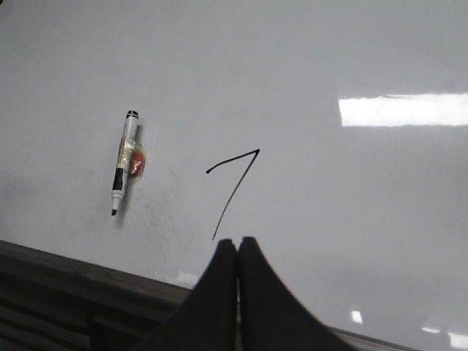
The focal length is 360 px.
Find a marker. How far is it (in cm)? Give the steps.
Position in the image: (127, 142)
Edge pixels: (111, 215), (134, 111)
Apparent span = √((134 - 111)² + (215 - 111)²) = 107 px
Physical span ≈ 13.4 cm
Depth = focal length × physical span / apparent span = 360 × 13.4 / 107 = 45.1 cm
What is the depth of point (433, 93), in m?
0.341
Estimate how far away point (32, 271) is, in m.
0.479
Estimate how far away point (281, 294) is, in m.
0.080
